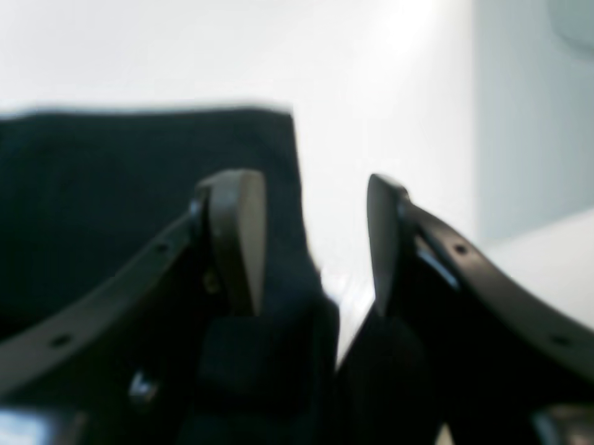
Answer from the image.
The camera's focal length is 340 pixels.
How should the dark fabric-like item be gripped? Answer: Close the fingers gently on a fold or edge, then lift slowly so it doesn't snag.
How much distance separates the camera from the spot @ <102, 198> in m? Answer in JSON. Answer: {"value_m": 0.211}
What's the depth of the spot at pixel <54, 189> in this frame in m? Answer in JSON. Answer: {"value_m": 0.210}
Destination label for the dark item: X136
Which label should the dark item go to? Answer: The dark item should go to X136.
Does the camera see the spot at pixel <518, 109> from a shorter distance than the spot at pixel <57, 265>? Answer in JSON. Answer: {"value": false}
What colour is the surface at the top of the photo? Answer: White or very pale grey
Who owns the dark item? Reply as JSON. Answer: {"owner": null, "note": "can't tell from the photo"}
